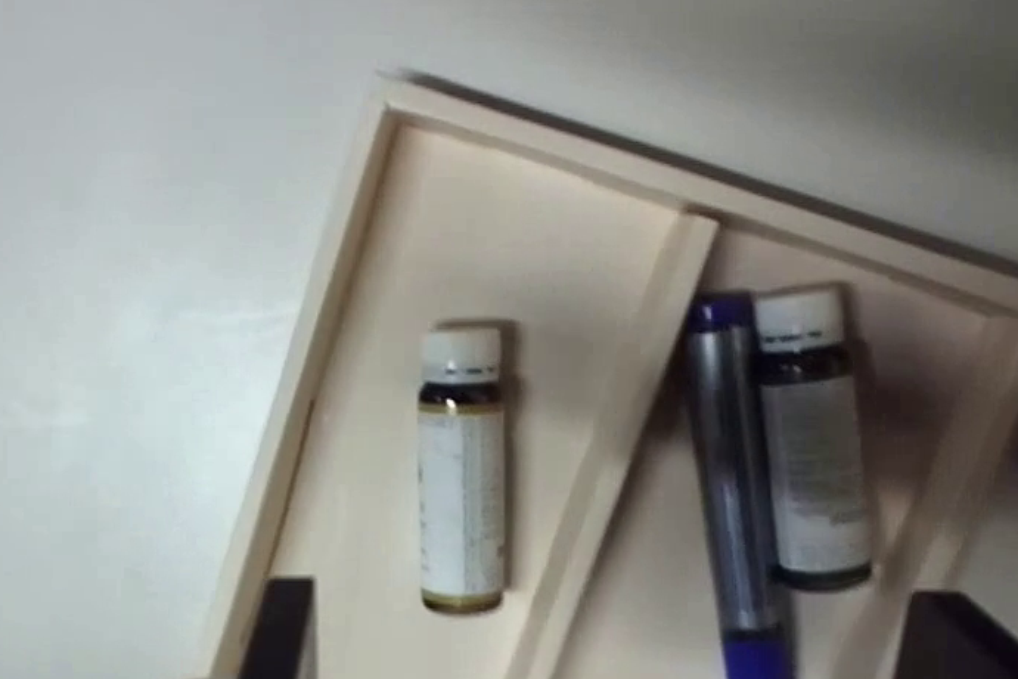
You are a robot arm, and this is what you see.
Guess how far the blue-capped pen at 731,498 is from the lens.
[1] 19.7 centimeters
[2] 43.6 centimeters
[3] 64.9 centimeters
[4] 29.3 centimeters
4
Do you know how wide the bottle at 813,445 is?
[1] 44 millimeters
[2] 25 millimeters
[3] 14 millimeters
2
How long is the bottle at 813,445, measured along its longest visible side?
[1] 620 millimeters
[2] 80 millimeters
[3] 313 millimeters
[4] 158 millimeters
2
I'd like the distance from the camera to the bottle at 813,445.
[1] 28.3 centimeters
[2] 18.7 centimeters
1
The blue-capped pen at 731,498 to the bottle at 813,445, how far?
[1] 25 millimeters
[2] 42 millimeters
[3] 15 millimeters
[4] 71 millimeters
1
